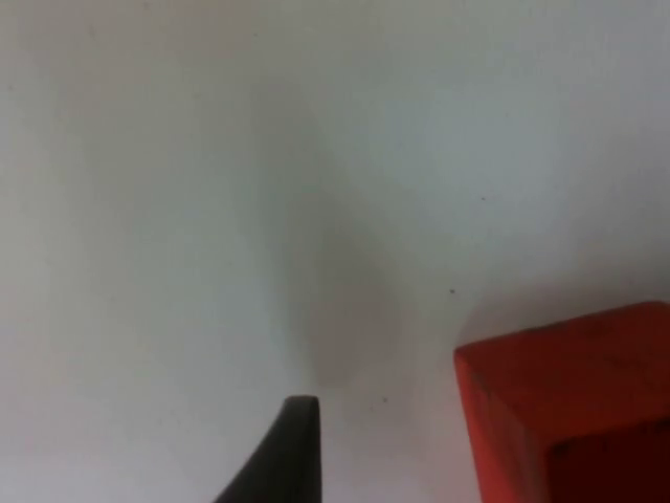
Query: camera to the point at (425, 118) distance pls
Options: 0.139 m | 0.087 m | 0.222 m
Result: 0.139 m
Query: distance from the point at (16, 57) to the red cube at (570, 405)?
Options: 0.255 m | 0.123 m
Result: 0.123 m
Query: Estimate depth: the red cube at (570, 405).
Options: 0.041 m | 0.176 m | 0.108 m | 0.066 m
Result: 0.108 m
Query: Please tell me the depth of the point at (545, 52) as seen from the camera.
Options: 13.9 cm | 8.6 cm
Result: 13.9 cm
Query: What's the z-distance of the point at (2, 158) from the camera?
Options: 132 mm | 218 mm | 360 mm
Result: 132 mm
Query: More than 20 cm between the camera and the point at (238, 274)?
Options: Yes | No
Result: No
